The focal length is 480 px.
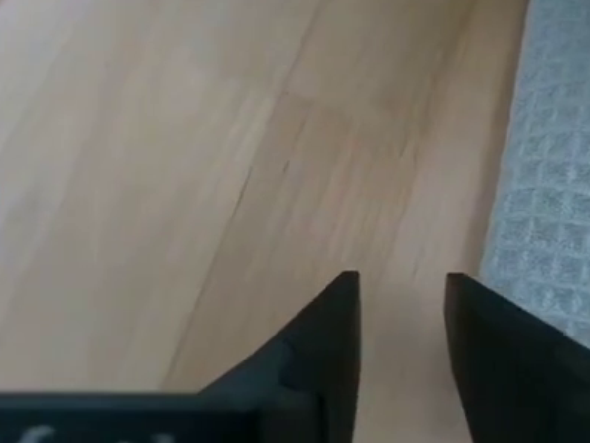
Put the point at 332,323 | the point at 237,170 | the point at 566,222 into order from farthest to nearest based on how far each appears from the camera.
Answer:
the point at 237,170 > the point at 566,222 > the point at 332,323

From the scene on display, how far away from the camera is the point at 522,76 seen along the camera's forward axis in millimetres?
143

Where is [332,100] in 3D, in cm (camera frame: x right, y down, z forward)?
(1.2, -3.8, 15.0)

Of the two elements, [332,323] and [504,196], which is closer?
[332,323]

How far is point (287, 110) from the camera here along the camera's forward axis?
0.151 meters

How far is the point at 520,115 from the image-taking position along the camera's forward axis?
0.140 meters

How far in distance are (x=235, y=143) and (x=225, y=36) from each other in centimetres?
3.7

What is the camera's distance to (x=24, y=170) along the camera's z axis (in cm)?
15.6

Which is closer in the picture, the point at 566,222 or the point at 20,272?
the point at 566,222

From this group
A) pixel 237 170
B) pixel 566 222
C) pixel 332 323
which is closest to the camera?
pixel 332 323

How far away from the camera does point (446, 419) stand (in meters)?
0.129

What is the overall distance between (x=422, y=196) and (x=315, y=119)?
4.1 cm

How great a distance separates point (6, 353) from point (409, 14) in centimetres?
15.8

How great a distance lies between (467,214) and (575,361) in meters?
0.081

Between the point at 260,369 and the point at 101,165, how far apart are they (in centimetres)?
11.1

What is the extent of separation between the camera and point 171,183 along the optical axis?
0.492 feet

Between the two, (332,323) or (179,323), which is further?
(179,323)

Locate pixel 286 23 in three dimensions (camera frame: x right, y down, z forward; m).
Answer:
(-0.002, -0.064, 0.157)

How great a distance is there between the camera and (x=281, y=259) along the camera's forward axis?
0.142 metres

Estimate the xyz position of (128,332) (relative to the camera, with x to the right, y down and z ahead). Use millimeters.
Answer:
(-47, 32, 143)

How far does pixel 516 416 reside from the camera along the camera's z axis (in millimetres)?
66

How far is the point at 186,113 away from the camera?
0.154 metres

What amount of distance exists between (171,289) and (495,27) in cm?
13.0
